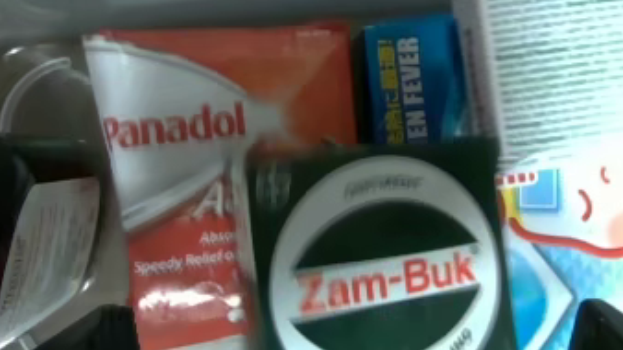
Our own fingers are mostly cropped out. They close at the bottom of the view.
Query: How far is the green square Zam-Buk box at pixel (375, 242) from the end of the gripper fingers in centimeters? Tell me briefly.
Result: 4.1 centimeters from the fingertips.
